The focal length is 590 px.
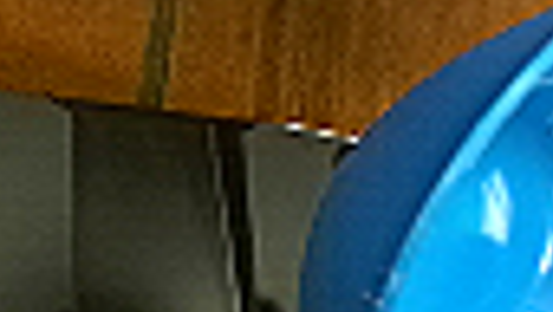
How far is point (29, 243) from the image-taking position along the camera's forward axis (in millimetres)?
454

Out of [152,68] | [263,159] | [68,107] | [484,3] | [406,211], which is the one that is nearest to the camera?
[406,211]

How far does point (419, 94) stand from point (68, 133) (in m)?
0.398

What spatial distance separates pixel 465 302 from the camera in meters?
0.191

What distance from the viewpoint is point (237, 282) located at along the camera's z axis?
60.4cm

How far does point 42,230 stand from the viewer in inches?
18.14

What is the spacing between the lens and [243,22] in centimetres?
100.9

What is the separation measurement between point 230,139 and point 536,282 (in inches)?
17.85

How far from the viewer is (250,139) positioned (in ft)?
2.055

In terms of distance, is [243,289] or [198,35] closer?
[243,289]

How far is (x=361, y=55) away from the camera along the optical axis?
1178 mm

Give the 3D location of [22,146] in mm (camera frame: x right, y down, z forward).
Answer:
(-207, -8, 462)

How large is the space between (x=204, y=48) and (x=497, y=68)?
86.1 centimetres

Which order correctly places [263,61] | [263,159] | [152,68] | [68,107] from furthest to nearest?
[263,61] > [152,68] > [263,159] > [68,107]

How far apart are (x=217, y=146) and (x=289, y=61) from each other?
467 mm

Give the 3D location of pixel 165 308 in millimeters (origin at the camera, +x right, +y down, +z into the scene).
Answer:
(-104, 142, 549)

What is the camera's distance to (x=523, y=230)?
0.196 meters

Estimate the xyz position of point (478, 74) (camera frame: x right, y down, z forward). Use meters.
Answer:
(0.042, -0.018, 0.132)

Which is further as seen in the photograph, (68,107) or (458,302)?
(68,107)

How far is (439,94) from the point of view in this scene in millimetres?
139

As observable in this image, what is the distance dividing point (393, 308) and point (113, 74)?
787mm

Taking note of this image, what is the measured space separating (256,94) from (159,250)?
505mm
